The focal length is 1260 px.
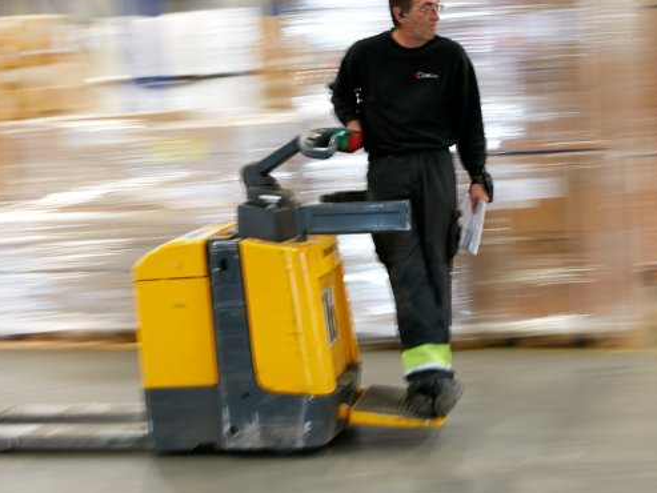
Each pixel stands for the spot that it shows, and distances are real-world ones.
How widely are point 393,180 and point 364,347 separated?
5.70 feet

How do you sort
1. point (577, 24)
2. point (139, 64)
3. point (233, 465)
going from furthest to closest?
point (139, 64) > point (577, 24) > point (233, 465)

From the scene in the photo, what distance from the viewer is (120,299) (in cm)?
646

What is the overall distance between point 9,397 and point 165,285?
162 centimetres

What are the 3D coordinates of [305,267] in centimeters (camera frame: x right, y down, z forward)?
(-8, 7, 428)

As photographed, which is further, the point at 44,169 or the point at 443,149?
the point at 44,169

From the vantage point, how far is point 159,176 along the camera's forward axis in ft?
20.7

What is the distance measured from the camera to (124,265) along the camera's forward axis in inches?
251

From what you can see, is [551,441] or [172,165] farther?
[172,165]

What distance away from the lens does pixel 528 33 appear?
580cm

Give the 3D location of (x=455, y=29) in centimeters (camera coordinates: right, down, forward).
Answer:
(59, -100, 588)

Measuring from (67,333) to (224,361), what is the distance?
2453 millimetres

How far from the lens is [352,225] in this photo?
429 centimetres

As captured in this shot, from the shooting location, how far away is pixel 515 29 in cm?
581

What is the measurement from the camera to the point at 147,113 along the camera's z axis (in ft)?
21.2

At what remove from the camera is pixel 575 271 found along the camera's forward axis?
590cm

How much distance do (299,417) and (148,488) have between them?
560 millimetres

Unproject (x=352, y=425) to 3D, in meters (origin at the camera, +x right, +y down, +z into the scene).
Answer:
(0.09, 0.68, 4.76)

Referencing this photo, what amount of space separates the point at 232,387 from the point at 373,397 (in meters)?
0.54

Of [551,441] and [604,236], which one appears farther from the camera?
[604,236]

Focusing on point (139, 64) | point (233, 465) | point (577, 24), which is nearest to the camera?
point (233, 465)

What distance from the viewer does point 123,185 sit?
6361 millimetres

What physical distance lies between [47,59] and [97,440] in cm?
727
